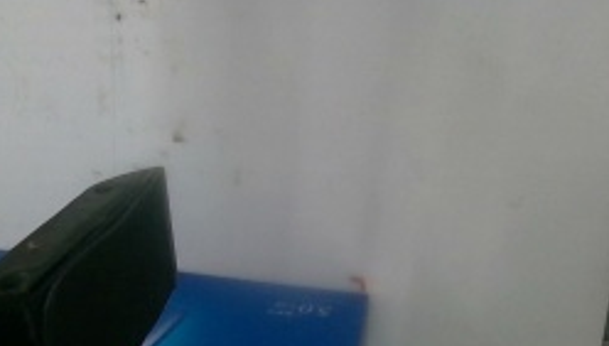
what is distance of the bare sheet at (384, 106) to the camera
Approximately 11.5 in.

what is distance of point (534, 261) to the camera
Approximately 11.7 in.

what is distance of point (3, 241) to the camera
Approximately 14.2 in.

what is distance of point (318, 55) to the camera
Approximately 11.6 in.

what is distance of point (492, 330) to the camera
Approximately 12.3 in.

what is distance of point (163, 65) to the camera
Approximately 12.3 in.

